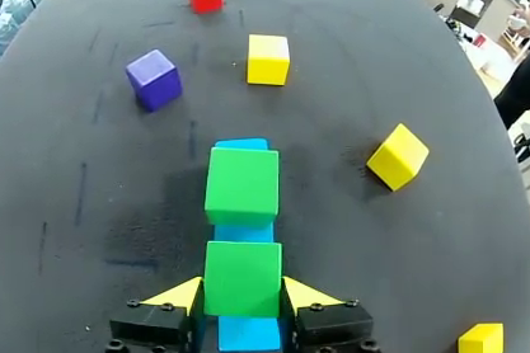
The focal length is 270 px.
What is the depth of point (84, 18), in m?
0.254
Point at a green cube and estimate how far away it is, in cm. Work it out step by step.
Pixel: (242, 269)
Edge pixels: (202, 279), (281, 279)
Size in the image = 281 − 202 = 79 px
Real size ≈ 2.9 cm
Depth = focal length × real size / size in the image = 270 × 2.9 / 79 = 9.9 cm
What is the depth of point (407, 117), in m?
0.205
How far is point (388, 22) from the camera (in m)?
0.264
